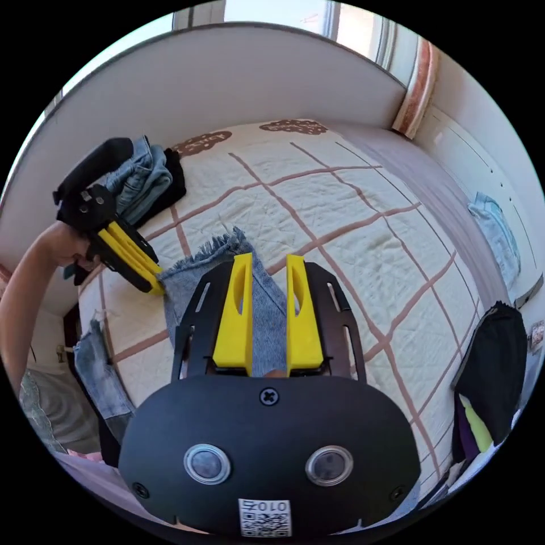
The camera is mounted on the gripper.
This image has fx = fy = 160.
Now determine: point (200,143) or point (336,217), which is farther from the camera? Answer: point (200,143)
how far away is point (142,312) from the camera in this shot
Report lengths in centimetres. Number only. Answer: 16.2
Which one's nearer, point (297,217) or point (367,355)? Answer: point (367,355)
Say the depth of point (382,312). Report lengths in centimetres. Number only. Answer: 17.3
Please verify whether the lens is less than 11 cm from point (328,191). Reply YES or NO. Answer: NO
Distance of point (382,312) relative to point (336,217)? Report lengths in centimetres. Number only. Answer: 15.8
